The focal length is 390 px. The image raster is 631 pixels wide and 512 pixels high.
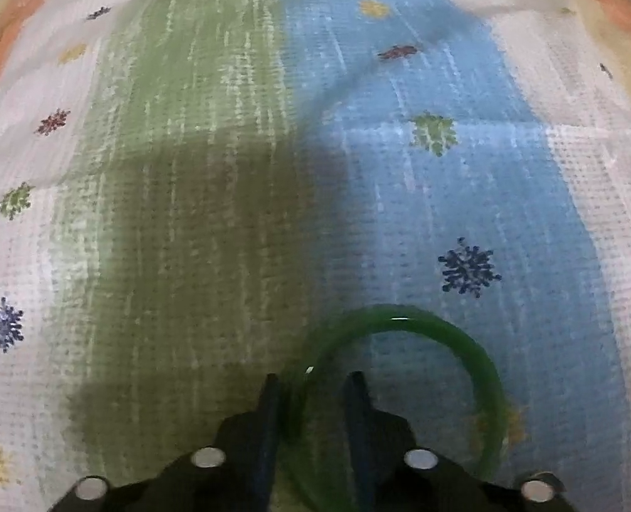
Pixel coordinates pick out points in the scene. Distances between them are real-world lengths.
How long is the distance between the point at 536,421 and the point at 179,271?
0.136 metres

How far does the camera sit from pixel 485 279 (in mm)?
128

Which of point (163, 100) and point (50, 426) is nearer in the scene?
point (50, 426)

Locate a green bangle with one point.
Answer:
(401,400)

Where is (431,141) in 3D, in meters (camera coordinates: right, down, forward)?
(0.048, -0.048, 0.150)

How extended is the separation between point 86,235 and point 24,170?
0.228 feet

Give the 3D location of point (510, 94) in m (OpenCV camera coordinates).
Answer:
(0.095, -0.082, 0.162)

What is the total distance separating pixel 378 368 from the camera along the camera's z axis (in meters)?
0.117

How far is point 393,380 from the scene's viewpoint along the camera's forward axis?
0.116m

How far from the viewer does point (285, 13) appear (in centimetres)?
19.3

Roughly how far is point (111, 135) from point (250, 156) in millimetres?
72

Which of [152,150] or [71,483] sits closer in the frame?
[71,483]

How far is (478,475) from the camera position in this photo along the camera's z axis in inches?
3.96

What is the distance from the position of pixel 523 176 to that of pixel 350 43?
109 millimetres

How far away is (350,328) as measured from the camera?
122 millimetres

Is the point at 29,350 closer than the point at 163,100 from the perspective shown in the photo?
Yes

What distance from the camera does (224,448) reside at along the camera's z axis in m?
0.078

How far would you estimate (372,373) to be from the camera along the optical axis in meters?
0.117
